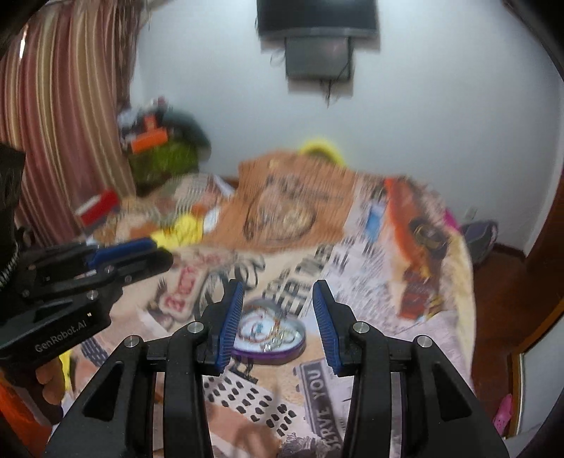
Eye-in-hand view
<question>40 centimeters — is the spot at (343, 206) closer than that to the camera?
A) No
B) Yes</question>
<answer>A</answer>
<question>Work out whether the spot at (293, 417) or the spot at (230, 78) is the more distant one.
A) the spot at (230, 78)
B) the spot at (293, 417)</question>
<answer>A</answer>
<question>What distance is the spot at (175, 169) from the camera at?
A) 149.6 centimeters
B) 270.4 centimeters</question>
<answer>A</answer>
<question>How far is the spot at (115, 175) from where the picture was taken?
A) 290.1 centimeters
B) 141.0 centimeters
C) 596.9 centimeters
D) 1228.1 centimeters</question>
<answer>B</answer>
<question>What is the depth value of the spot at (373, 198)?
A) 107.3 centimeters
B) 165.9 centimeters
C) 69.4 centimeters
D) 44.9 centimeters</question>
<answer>C</answer>
